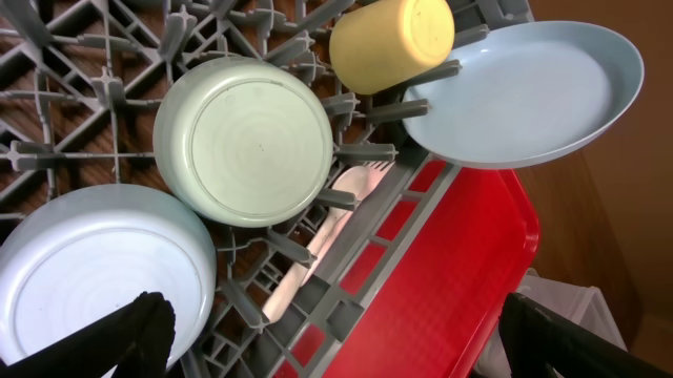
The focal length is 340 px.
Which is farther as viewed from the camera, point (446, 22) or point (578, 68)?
point (578, 68)

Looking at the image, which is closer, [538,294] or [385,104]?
[385,104]

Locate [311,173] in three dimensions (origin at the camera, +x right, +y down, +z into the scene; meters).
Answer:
(-0.016, -0.011, 0.222)

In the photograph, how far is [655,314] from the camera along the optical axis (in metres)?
0.852

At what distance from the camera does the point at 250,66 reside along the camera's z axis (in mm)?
195

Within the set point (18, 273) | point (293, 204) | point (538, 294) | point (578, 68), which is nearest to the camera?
point (18, 273)

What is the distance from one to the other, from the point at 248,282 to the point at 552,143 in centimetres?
26.7

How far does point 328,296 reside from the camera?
0.279m

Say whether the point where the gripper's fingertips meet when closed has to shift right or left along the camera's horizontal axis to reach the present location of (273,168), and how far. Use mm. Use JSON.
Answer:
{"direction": "left", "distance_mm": 38}

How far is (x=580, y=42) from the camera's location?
300 millimetres

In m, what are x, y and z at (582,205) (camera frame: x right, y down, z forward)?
(0.460, 0.028, 0.634)

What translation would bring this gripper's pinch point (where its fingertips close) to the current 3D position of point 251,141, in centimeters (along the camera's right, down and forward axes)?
(-4.9, -6.3, 10.5)

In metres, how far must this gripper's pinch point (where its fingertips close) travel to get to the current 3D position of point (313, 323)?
0.189

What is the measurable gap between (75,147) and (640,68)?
407 mm

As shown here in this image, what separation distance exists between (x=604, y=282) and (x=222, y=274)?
80.7 centimetres

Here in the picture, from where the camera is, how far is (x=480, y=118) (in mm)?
312

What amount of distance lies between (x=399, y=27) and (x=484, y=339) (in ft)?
1.463

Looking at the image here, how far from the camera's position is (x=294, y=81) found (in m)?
0.207

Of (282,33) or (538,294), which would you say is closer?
(282,33)

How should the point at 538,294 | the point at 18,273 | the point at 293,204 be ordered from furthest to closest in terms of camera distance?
the point at 538,294 > the point at 293,204 > the point at 18,273

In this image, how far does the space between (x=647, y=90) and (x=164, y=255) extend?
625 mm

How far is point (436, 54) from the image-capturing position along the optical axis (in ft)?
0.840

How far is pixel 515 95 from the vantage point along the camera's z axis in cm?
31.4

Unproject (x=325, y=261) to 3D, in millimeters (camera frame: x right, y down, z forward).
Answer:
(-10, 65, 308)

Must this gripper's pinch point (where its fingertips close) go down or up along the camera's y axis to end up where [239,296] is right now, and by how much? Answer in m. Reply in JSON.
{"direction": "down", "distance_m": 0.046}

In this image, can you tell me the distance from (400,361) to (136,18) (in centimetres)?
43.5

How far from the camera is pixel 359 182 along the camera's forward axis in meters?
0.322
